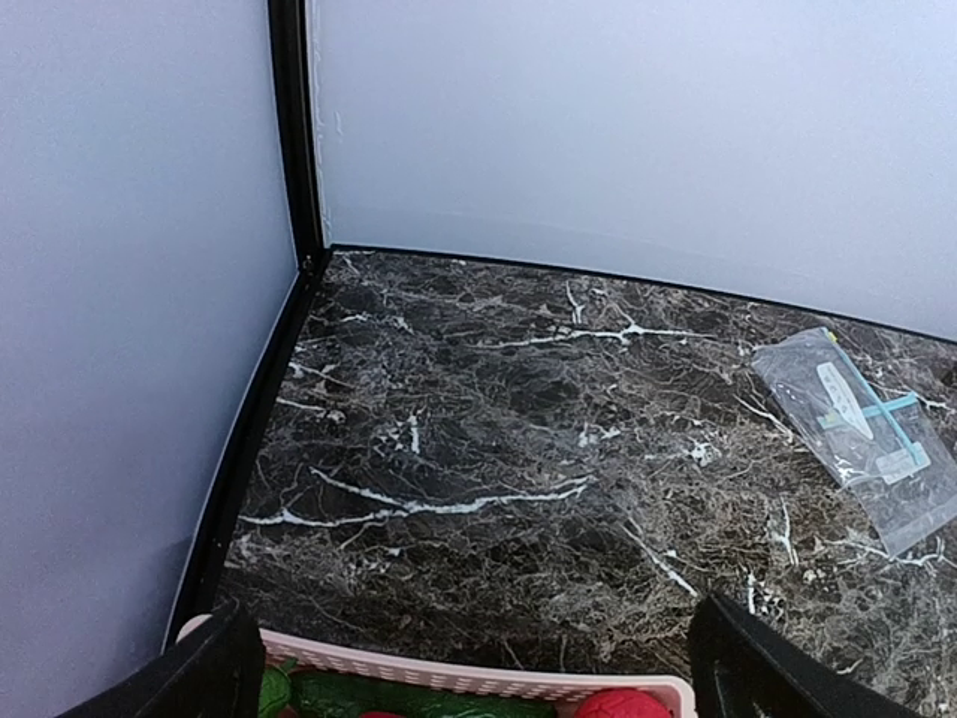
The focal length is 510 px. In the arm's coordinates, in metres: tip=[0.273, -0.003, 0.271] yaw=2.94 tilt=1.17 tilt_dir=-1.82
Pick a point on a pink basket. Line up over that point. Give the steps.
Pink basket: pixel (565, 688)
Spot straight below the gripper: (434, 712)
Offset right in the picture ≈ 0.070 m
Offset up in the picture ≈ 0.008 m
Picture right, in the arm's axes = (cos(yaw), sin(yaw)) = (cos(2.94), sin(2.94)) = (-0.980, 0.200)
Picture up, in the arm's axes = (-sin(yaw), cos(yaw)) = (-0.200, -0.980)
Move = offset right × picture right + offset up × picture up = 0.070 × (-0.980, 0.200) + 0.008 × (-0.200, -0.980) = (-0.070, 0.006) m
New position = tip + move = (0.273, -0.003) + (-0.070, 0.006) = (0.203, 0.003) m
Distance to move = √((-0.070)² + 0.006²) = 0.070 m
Lined up already (within 0.02 m)? 0.070 ≥ 0.02, so no
